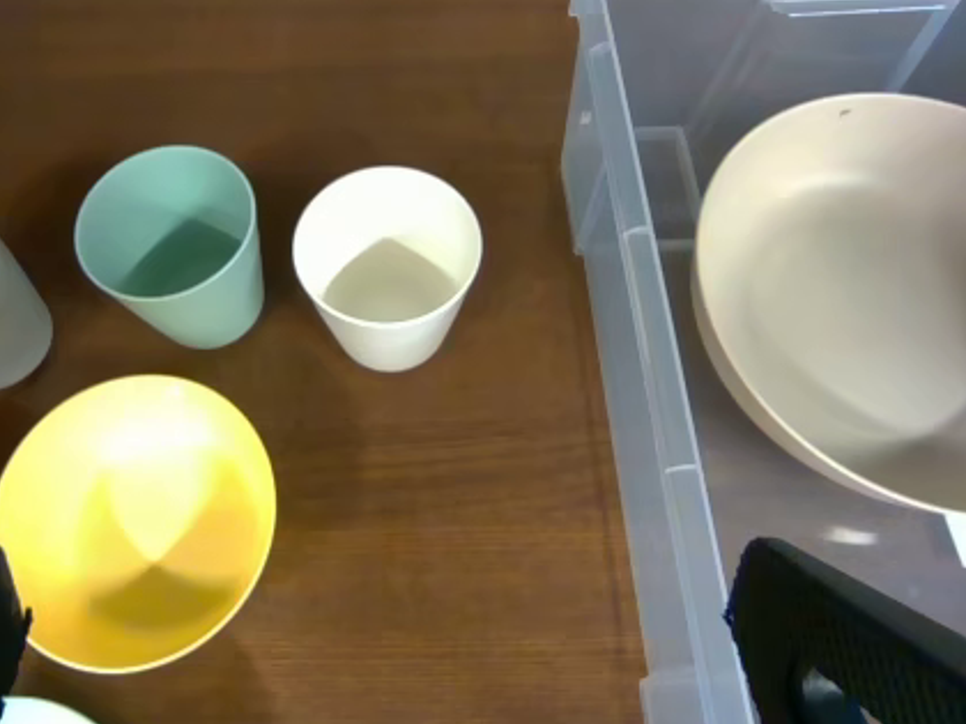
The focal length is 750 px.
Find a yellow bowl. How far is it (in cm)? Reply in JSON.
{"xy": [134, 497], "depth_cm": 35.0}
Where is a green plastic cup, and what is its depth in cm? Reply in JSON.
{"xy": [169, 217], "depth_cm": 36.6}
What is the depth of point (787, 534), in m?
0.34
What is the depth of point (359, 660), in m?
0.32
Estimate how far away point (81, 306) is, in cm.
39.7
